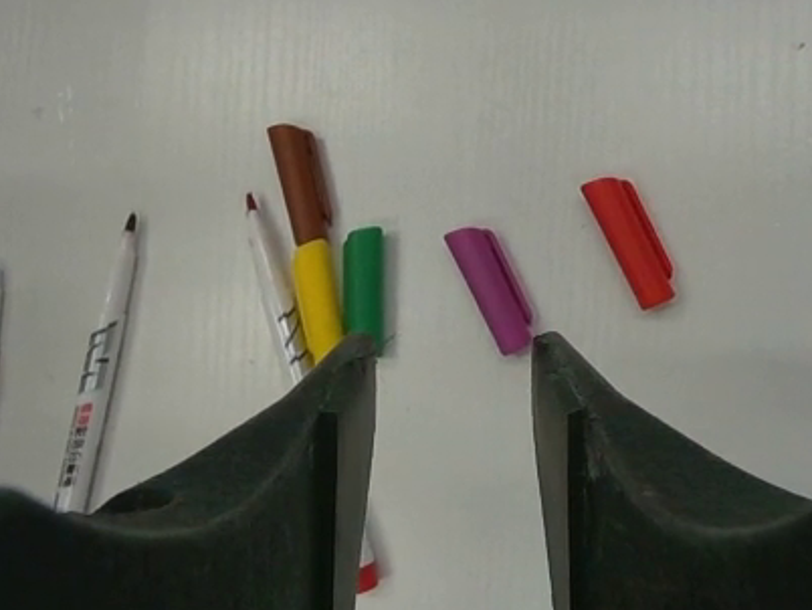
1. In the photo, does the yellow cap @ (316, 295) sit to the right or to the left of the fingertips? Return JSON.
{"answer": "left"}
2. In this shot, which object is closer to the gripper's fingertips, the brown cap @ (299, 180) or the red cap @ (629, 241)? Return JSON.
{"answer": "red cap"}
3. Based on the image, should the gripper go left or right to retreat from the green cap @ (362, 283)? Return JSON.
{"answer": "right"}
